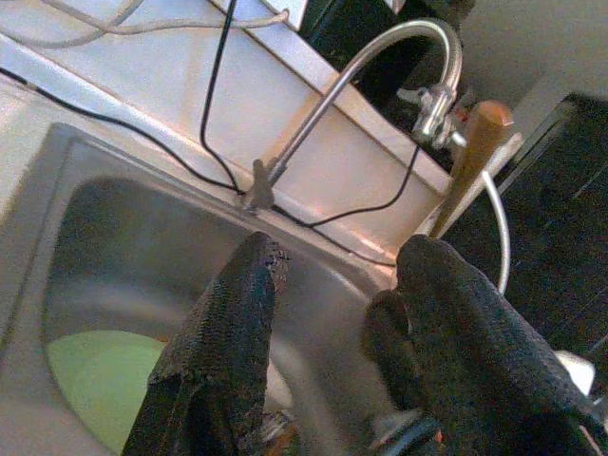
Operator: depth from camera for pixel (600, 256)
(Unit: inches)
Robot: 19.8 in
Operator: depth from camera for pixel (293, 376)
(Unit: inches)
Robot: 24.9 in
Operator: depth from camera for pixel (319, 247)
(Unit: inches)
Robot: 26.6 in
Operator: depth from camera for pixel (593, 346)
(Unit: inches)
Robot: 18.8 in
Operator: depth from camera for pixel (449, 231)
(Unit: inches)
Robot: 25.9 in
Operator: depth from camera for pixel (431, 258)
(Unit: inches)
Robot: 3.4 in
